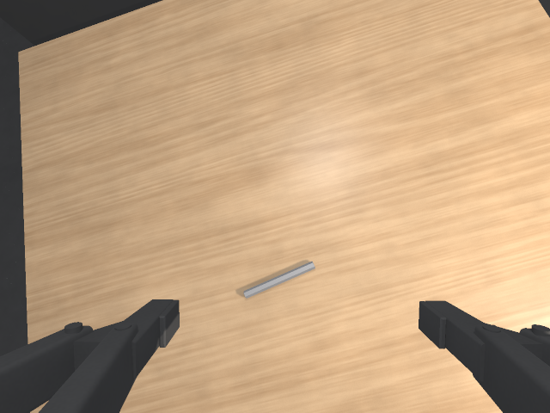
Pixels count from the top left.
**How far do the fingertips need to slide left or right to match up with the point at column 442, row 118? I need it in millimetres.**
right by 189 mm

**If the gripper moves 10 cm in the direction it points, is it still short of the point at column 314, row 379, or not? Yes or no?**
yes

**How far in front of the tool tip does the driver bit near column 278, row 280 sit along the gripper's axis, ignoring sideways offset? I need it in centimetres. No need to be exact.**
21 cm

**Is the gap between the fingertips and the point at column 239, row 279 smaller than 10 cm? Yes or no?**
no

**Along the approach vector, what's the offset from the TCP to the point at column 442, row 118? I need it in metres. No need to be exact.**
0.24 m

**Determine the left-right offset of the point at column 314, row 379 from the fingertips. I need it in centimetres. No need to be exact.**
right by 3 cm

